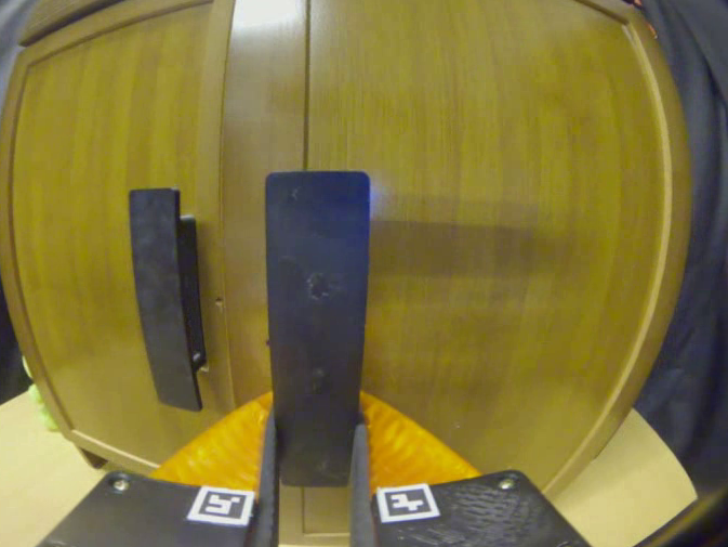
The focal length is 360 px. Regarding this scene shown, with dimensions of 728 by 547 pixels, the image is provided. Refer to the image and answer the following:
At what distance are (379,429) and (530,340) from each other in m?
0.111

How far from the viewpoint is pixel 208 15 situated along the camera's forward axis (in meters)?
0.123

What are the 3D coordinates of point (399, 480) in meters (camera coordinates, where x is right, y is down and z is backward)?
(0.013, 0.072, -0.089)

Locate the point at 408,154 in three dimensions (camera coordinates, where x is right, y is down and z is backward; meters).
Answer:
(0.022, -0.061, -0.149)

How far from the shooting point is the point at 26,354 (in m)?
0.186

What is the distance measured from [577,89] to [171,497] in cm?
25.8

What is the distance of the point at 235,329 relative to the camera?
0.538 ft

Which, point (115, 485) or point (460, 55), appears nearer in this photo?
point (115, 485)

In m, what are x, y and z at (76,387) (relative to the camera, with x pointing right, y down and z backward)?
(-0.228, 0.112, -0.195)

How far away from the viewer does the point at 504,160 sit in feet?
0.497

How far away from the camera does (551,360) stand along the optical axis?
0.188 metres

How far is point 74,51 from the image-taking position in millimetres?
121

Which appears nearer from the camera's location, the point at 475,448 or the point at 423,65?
the point at 423,65

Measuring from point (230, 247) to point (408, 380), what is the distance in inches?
4.81

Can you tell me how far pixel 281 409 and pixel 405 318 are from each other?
0.079 metres

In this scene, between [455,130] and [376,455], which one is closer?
[376,455]

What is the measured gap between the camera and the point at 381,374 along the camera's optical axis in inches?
7.04

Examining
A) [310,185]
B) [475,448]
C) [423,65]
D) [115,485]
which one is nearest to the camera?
[115,485]

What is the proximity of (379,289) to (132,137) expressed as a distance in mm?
161

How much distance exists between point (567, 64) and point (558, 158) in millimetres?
66

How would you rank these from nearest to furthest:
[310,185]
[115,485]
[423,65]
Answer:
[115,485]
[310,185]
[423,65]

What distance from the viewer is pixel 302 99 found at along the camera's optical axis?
14.0 centimetres

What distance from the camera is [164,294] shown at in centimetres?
13.2
